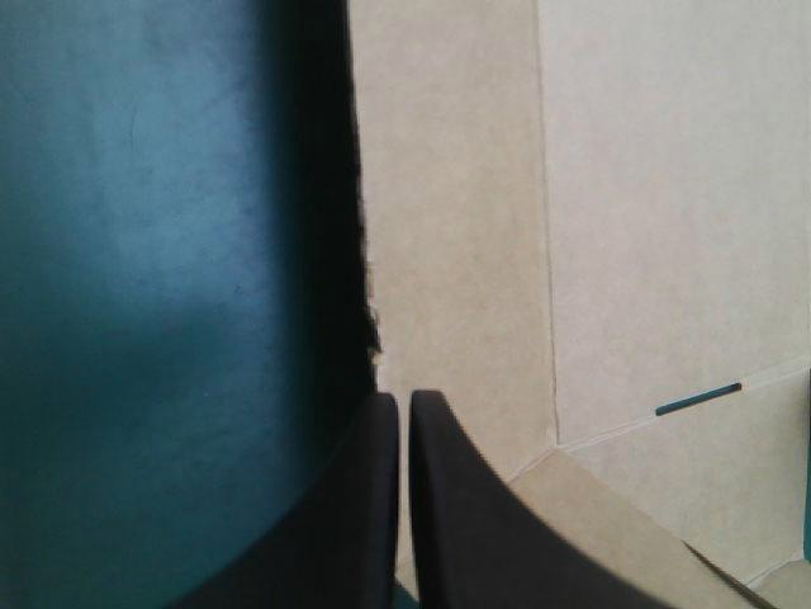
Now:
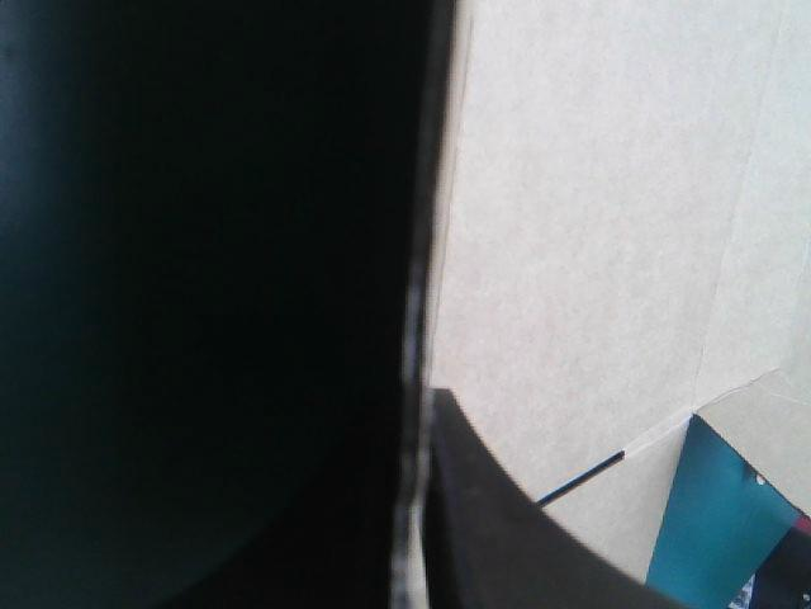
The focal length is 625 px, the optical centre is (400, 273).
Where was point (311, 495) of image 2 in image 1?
on the gripper
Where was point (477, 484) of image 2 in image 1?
on the gripper
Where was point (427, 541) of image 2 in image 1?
on the gripper
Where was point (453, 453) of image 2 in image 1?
on the gripper
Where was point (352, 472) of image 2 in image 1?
on the gripper
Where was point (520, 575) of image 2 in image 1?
on the gripper
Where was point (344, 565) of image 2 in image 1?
on the gripper
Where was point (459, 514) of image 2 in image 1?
on the gripper
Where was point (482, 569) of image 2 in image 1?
on the gripper
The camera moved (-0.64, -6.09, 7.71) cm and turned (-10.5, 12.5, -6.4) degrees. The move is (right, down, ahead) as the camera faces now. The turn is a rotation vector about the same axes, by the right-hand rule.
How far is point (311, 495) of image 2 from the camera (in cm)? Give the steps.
Same point in image 1: it moves with the camera, so can't triangulate
Depth ≈ 8.2 cm
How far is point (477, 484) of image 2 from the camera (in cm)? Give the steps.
Same point in image 1: it moves with the camera, so can't triangulate
Depth ≈ 8.3 cm
